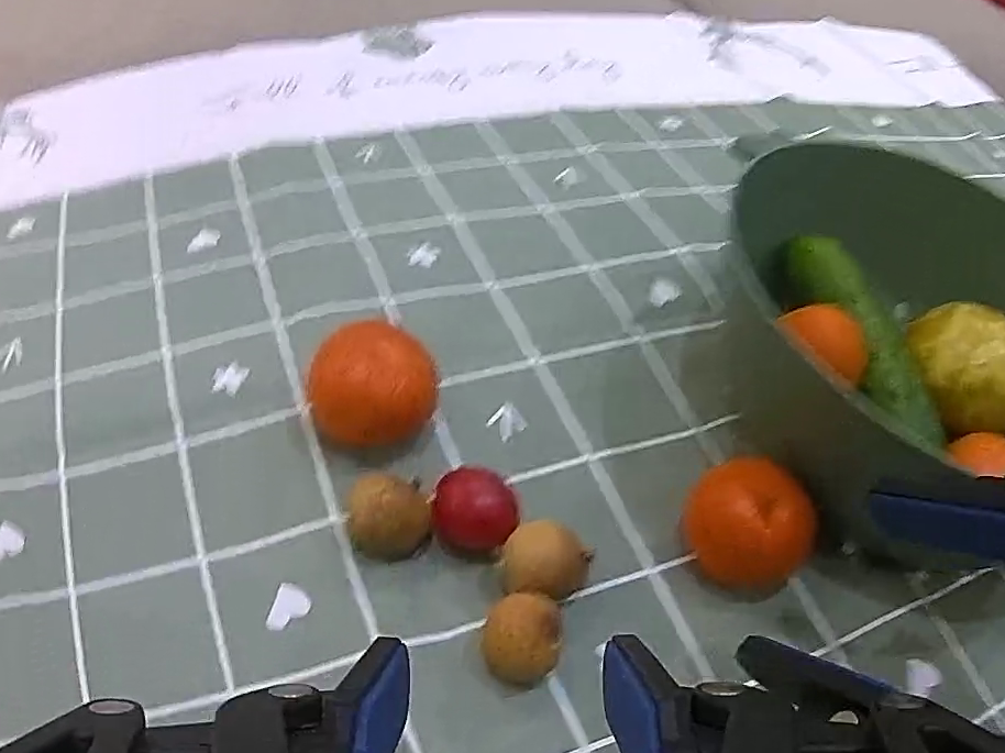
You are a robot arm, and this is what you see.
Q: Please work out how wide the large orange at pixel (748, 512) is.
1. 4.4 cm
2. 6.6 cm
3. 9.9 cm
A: 1
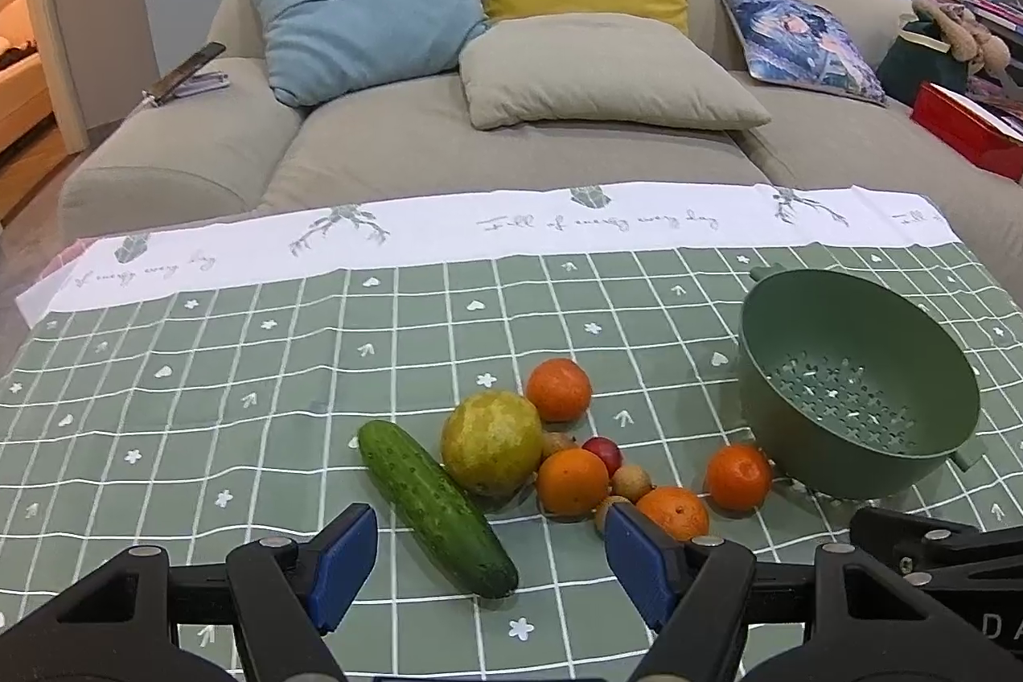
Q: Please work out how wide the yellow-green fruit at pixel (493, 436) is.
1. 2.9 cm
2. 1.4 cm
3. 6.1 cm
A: 3
